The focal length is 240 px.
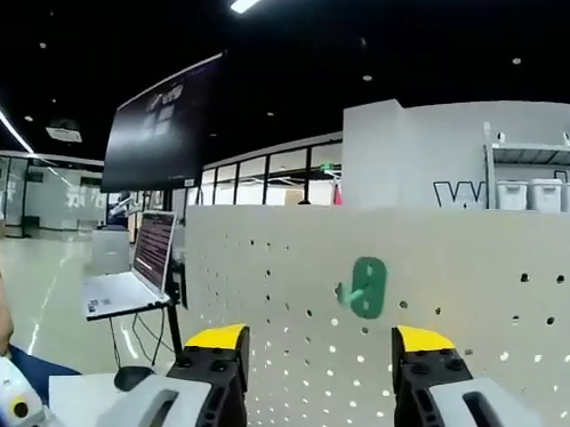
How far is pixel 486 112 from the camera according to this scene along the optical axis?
1.74 meters

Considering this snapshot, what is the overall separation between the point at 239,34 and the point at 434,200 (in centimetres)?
266.1

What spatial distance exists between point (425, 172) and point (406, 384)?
104.95 inches

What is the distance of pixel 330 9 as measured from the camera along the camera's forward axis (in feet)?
5.03

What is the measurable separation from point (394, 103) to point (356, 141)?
671 mm

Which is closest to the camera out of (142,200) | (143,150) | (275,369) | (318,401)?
(318,401)

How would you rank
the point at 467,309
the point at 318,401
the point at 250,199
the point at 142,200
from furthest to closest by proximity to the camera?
the point at 250,199
the point at 142,200
the point at 318,401
the point at 467,309

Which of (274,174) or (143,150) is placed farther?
(274,174)

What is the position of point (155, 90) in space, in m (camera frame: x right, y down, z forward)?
(-0.429, -0.389, 0.627)

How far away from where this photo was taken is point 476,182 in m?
1.85

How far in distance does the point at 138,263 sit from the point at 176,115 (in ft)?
1.77

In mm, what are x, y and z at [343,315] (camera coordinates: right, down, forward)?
(42, 77, 167)

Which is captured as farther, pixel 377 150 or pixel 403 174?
pixel 377 150

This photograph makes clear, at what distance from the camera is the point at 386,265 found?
0.15 m

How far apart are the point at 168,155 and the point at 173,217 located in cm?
18.5

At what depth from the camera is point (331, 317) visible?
0.17 metres

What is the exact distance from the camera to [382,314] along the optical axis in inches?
5.71

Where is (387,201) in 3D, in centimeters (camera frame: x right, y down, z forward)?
(109.9, -13.1, 243.1)

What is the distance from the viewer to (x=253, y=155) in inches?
191.81

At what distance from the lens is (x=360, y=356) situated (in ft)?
0.51

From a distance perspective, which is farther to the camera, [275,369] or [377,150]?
[377,150]

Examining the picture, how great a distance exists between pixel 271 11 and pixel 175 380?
2.45 meters

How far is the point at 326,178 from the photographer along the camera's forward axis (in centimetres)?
375.9
